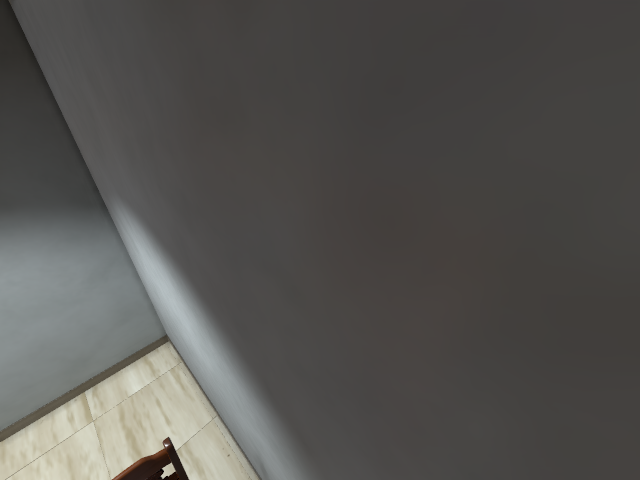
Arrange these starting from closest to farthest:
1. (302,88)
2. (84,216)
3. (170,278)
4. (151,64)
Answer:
(302,88)
(151,64)
(170,278)
(84,216)

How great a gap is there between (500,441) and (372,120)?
262 millimetres

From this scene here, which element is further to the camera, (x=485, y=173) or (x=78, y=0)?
(x=78, y=0)

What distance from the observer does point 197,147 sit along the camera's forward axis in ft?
1.228

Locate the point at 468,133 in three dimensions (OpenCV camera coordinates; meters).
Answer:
(0.079, -0.057, 0.137)

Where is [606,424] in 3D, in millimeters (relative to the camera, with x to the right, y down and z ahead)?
(162, 104, 145)

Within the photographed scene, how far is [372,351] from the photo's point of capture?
27.2 centimetres

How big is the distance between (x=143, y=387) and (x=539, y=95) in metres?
2.752

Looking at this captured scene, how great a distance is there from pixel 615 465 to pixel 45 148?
82.53 inches

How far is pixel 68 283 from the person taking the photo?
5.439 ft

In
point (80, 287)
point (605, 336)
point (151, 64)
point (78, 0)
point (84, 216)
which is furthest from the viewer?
point (80, 287)

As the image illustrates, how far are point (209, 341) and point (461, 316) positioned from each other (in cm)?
96.7

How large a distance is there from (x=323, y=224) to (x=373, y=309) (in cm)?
9.4

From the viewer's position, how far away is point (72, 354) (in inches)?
72.70

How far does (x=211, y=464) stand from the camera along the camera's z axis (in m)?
1.674

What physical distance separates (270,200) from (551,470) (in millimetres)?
323

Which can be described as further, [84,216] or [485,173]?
[84,216]

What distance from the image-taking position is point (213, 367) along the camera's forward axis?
1.131 meters

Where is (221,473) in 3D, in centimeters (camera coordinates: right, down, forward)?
(-62.7, 148.7, 163.9)

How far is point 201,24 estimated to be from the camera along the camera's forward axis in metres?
0.257

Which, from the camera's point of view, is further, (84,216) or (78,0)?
(84,216)

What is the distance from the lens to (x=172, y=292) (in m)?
1.106

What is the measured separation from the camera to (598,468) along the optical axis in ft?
0.518
